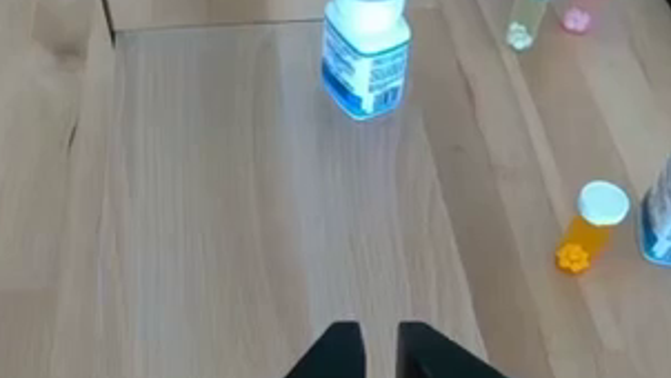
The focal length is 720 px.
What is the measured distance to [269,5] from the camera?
604 millimetres

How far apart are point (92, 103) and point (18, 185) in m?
0.09

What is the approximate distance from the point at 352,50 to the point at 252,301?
0.16 metres

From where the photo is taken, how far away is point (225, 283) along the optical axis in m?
0.38

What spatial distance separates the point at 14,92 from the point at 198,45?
0.484 ft

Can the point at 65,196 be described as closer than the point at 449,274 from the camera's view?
No

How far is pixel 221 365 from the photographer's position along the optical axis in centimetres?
35.3

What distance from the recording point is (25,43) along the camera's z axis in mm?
561

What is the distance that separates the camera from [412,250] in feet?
1.32

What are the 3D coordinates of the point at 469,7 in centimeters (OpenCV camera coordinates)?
(11.0, -14.9, 61.4)

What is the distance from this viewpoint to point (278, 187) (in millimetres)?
425

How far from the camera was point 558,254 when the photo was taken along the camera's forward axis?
1.489 feet

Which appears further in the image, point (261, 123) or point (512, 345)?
point (261, 123)

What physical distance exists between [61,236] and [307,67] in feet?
0.64

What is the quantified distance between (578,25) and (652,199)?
191 mm

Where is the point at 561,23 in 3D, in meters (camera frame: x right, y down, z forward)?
(0.184, -0.135, 0.609)

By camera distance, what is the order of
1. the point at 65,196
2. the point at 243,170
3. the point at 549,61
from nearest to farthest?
the point at 243,170 < the point at 65,196 < the point at 549,61

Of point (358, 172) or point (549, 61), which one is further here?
point (549, 61)

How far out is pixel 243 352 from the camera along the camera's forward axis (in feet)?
1.18

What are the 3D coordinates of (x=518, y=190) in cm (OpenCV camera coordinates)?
(12.3, 0.1, 49.2)

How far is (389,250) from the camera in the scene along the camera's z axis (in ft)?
1.32

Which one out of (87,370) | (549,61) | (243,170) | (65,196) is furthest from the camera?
(549,61)

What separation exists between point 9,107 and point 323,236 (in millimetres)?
269
